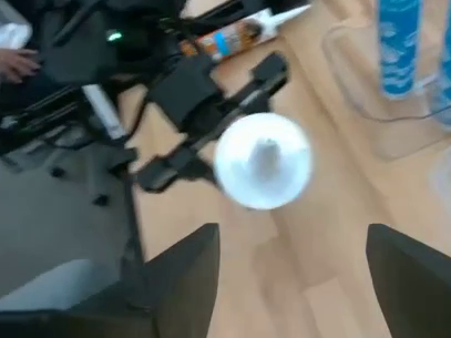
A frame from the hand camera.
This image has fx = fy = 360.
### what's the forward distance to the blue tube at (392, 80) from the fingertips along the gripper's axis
394 mm

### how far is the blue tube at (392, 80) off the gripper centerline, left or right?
161 mm to the right

